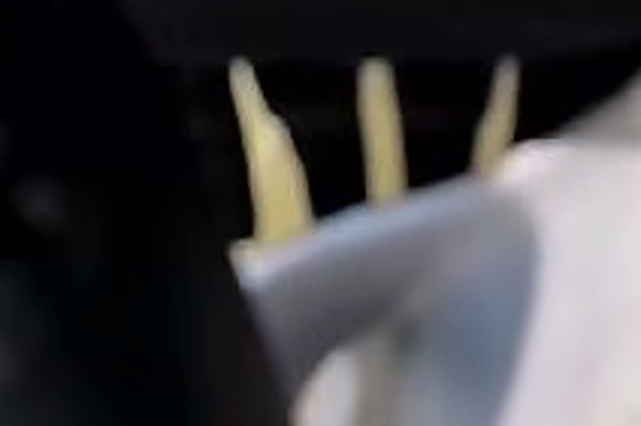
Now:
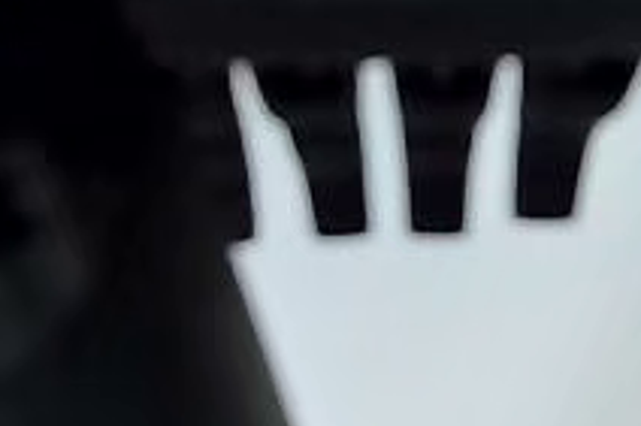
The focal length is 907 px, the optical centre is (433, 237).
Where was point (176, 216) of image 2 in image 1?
on the gripper
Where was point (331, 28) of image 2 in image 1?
on the gripper
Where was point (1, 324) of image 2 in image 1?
on the gripper
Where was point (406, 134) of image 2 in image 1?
on the gripper
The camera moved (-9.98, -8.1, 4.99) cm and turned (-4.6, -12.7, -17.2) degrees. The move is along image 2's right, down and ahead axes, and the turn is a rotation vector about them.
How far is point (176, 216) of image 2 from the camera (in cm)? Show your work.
In image 1: it moves with the camera, so can't triangulate
Estimated depth ≈ 6.0 cm
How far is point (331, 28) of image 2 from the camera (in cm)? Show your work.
In image 1: it moves with the camera, so can't triangulate
Estimated depth ≈ 6.2 cm
